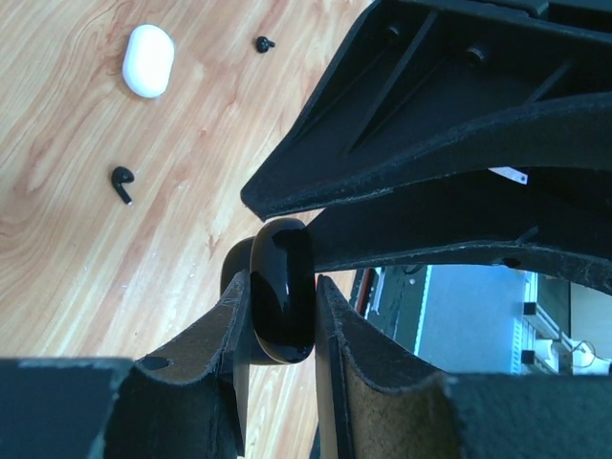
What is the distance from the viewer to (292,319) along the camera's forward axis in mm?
133

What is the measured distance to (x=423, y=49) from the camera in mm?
119

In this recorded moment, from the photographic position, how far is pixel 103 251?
325 mm

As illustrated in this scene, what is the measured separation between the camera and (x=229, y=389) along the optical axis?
7.9 cm

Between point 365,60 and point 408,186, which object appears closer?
point 365,60

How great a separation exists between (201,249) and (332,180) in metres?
0.290

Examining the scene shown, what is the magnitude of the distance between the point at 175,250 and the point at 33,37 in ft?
0.660

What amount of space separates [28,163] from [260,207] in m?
0.259

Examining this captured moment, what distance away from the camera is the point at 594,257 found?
5.10 inches

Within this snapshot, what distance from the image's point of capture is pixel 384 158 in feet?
0.382

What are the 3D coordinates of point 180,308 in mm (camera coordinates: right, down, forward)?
(-113, 70, 364)

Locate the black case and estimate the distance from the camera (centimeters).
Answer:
[280,326], 13.3 centimeters

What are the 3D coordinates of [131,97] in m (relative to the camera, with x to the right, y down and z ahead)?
(-0.156, -0.118, 0.362)

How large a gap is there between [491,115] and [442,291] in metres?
0.630

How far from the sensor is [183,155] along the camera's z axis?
39.0 cm

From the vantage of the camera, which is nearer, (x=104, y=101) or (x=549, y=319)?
(x=104, y=101)

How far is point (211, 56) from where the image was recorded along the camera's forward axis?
43.1cm

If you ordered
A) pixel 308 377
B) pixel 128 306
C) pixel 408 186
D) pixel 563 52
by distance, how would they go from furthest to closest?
pixel 308 377
pixel 128 306
pixel 408 186
pixel 563 52
